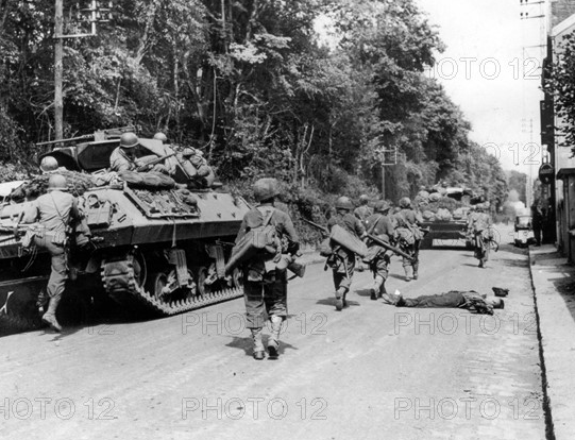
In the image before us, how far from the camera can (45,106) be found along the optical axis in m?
17.9

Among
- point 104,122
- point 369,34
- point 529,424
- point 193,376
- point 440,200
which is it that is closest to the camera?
point 529,424

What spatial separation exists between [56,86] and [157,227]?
6456 millimetres

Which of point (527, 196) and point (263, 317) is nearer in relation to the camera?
point (263, 317)

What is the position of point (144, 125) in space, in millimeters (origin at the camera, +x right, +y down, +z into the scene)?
(-4230, -2773, 20812)

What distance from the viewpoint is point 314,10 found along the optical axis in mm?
25986

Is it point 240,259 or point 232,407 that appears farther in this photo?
point 240,259

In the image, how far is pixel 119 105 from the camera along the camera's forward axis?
19.2 metres

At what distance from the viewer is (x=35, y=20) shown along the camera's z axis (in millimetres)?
17119

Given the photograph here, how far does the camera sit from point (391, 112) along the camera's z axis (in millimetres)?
38278

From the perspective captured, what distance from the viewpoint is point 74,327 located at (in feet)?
31.1

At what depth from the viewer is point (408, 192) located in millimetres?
44974

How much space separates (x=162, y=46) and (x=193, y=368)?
15482 mm

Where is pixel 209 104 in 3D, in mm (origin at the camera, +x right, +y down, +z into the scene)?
(-2763, -4106, 25133)

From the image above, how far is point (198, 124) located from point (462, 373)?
1989 cm

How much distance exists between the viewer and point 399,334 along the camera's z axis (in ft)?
27.9

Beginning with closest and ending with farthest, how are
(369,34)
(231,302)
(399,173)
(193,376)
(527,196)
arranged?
(193,376) → (231,302) → (369,34) → (399,173) → (527,196)

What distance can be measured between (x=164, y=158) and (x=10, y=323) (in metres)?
3.37

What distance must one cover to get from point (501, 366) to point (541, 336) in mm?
1385

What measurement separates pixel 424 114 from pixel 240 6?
27.8 metres

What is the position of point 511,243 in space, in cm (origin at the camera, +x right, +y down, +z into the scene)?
(936, 100, 2953)

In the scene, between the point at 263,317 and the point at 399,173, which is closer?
the point at 263,317

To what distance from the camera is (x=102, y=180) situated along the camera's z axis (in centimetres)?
983
